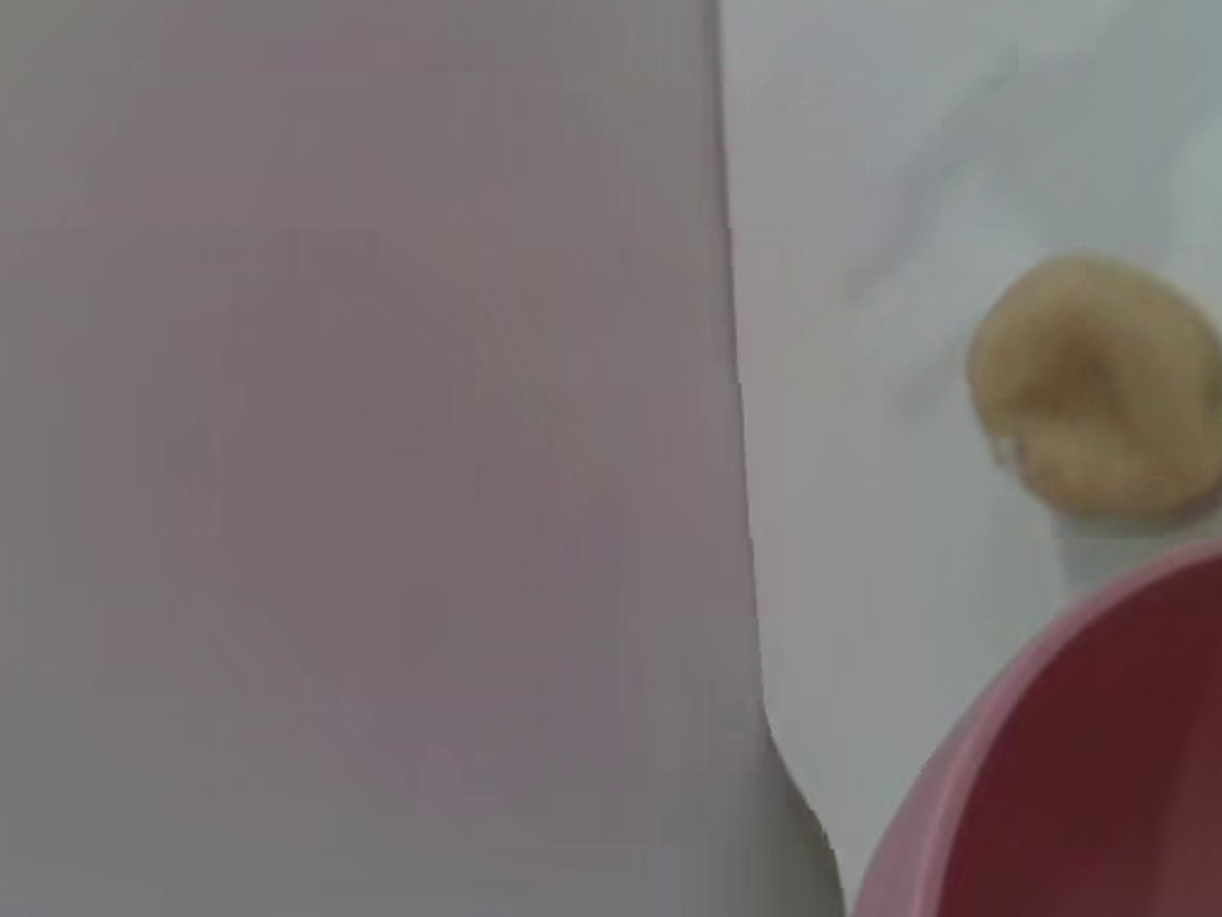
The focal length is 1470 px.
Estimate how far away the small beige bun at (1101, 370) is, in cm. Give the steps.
True size ≈ 5.9 cm
Edges: (1101, 255), (1101, 520)
Size in pixels = 520 − 255 = 265 px
Distance from the camera = focal length × true size / size in pixels = 1470 × 5.9 / 265 = 32.7 cm
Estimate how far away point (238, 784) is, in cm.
34.8
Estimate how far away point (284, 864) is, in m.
0.346
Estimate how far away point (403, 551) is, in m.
0.401
